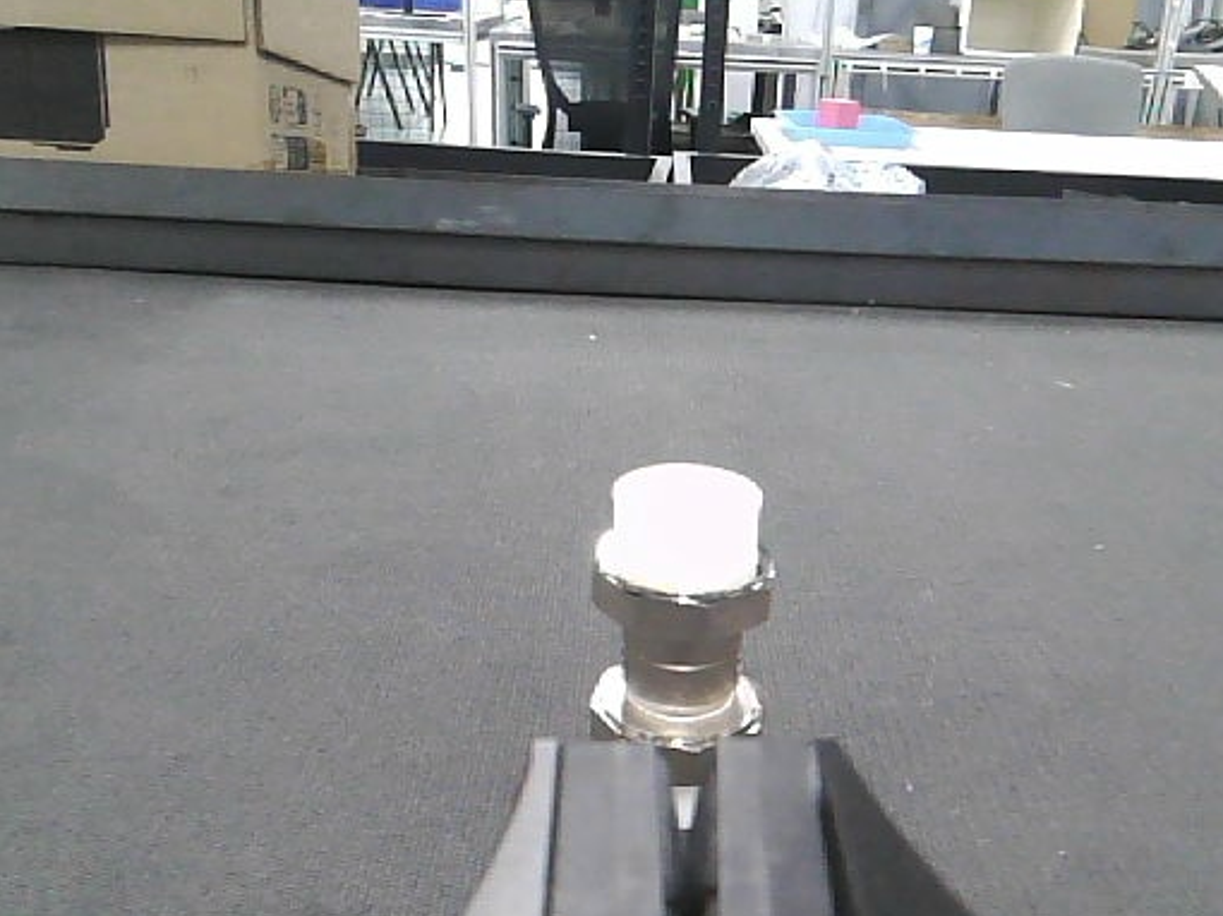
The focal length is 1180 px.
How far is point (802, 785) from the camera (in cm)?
10.1
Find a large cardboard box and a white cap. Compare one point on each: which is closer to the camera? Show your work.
Large cardboard box: at (140, 65), depth ~ 87.9 cm
White cap: at (682, 538), depth ~ 30.8 cm
Comparison: 30.8 < 87.9
Closer to the camera: white cap
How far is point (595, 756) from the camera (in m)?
0.103
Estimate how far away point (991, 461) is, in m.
0.640
